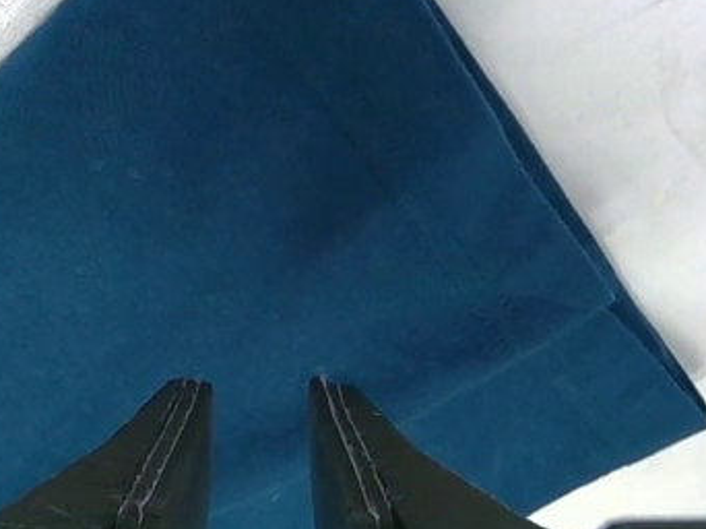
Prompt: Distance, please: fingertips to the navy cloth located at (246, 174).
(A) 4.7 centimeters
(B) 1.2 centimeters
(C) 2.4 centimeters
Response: A

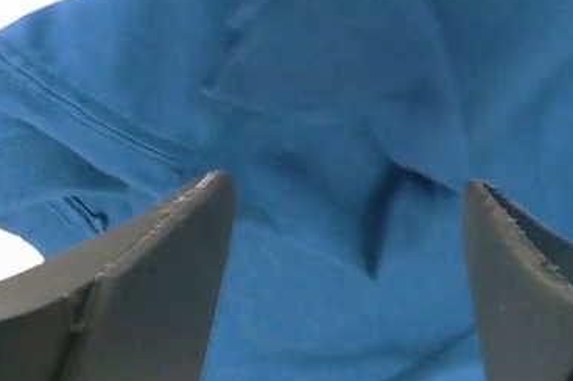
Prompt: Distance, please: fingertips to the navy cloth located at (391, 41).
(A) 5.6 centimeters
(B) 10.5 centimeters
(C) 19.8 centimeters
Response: A

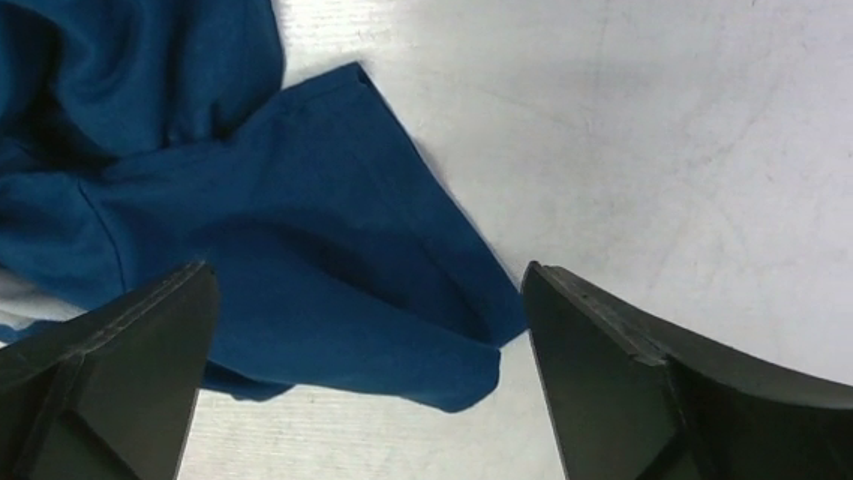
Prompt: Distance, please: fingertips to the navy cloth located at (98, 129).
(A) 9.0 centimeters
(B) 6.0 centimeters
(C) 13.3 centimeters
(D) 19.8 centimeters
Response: C

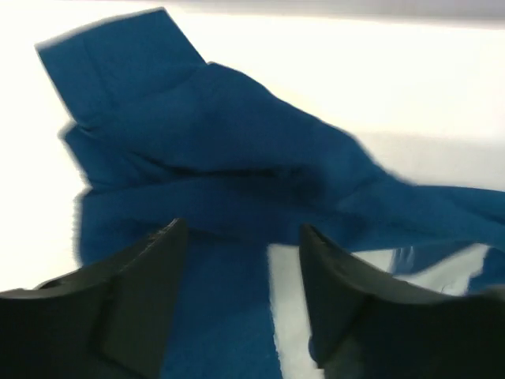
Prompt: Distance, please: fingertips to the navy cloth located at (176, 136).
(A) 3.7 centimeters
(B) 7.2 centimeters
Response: B

